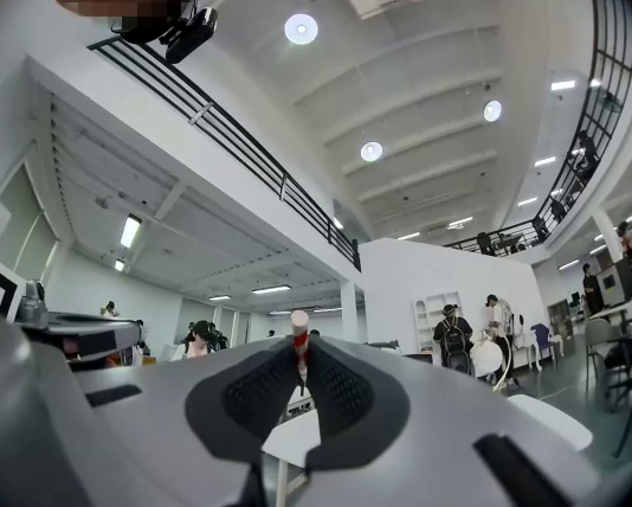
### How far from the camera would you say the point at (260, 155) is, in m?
Around 2.643 meters.

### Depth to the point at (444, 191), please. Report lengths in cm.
Around 637.2 centimeters.

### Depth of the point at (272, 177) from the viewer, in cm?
259.1 centimeters or so.

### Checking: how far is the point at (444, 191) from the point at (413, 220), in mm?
Around 2087 millimeters.

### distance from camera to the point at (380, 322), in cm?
Approximately 401.5 centimeters.

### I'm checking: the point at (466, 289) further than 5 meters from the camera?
no

